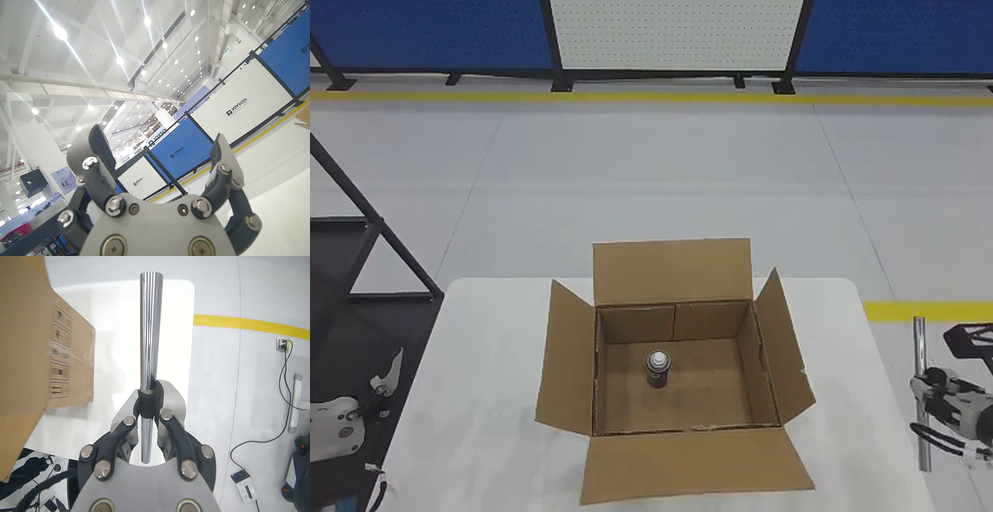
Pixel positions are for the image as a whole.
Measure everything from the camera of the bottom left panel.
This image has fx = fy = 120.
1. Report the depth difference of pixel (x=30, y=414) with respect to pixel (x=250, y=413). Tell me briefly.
Just about -63.4 centimeters.
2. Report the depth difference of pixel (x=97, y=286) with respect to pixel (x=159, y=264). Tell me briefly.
Just about -60.0 centimeters.
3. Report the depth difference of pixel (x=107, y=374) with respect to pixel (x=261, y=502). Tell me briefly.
Just about -41.6 centimeters.
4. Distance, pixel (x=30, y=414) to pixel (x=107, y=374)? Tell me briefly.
Close to 20.2 centimeters.
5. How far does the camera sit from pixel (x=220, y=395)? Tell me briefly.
Estimated at 87.6 centimeters.
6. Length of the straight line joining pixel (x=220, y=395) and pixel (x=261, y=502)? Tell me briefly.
Roughly 90.4 centimeters.
